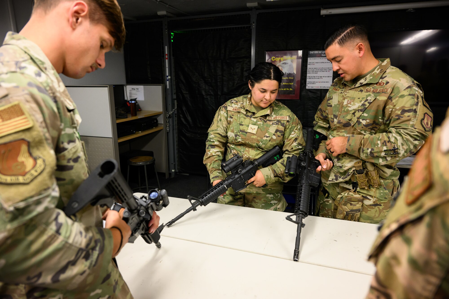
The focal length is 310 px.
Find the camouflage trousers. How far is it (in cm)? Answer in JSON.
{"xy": [356, 200], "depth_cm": 145.6}
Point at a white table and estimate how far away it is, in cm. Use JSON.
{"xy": [248, 256], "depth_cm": 109.4}
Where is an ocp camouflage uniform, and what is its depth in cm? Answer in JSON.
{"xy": [370, 140], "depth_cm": 137.3}
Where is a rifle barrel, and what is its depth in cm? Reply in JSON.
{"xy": [297, 238], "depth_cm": 109.3}
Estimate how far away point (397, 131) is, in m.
1.33
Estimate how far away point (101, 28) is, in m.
0.73
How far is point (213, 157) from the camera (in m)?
1.65
